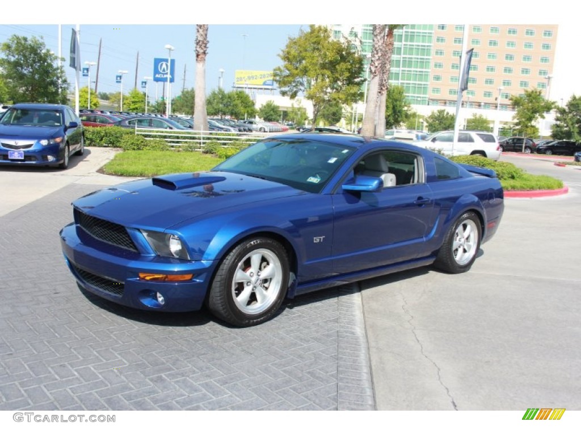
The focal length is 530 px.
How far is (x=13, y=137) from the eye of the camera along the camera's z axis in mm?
12219

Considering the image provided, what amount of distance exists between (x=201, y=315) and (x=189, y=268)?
80 cm

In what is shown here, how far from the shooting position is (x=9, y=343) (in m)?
3.76

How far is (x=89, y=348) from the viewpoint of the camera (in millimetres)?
3766

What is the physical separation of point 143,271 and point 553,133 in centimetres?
5308

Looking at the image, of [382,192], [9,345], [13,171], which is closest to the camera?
[9,345]

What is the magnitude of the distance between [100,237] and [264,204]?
1.35 m

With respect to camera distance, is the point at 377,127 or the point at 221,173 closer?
the point at 221,173

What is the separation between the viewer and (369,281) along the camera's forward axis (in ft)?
19.4

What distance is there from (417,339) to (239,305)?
1.51 m

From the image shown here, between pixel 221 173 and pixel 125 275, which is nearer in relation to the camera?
pixel 125 275

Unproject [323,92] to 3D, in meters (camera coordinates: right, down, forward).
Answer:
(2.33, -8.81, 37.34)

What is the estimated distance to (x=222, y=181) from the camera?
16.2 feet

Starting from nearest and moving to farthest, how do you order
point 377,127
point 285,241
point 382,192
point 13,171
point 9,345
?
point 9,345, point 285,241, point 382,192, point 13,171, point 377,127

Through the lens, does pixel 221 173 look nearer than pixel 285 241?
No

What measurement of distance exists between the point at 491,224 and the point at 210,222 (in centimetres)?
411

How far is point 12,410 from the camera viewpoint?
2961mm

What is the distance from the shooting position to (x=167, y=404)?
10.2ft

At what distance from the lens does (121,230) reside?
409 cm

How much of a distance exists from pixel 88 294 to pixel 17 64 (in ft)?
88.7

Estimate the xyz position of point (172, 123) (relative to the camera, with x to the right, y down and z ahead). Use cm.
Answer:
(-507, -405, 2281)

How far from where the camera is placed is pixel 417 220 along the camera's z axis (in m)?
5.55

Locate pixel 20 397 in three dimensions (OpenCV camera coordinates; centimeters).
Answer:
(-156, 104, 308)
